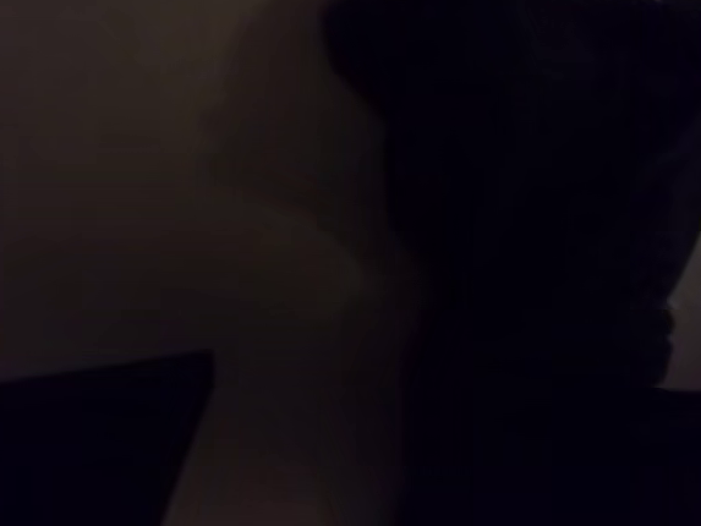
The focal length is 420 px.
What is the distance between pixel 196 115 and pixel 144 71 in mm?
31

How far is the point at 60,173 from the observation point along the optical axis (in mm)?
133

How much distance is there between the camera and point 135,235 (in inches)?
5.52

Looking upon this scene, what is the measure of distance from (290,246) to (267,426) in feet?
0.224

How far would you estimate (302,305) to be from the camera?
0.154 metres

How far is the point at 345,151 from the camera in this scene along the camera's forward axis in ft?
0.527

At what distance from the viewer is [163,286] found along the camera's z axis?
142 mm

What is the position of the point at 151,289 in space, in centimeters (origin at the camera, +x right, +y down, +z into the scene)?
(-7.2, 1.0, 14.1)

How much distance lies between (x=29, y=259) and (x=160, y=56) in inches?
3.83

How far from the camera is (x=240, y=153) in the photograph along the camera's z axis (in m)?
0.151

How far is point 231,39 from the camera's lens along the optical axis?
5.98 inches

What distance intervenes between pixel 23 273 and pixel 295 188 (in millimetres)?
114

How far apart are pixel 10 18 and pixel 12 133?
67mm

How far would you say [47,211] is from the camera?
0.432 feet

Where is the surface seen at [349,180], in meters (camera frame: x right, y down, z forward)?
(0.000, -0.032, 0.160)

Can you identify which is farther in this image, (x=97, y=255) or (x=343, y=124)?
(x=343, y=124)

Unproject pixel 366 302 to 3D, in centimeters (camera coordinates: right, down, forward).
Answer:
(0.6, 1.5, 15.9)

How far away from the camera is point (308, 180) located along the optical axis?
6.17 inches

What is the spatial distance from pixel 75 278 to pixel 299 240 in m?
0.087
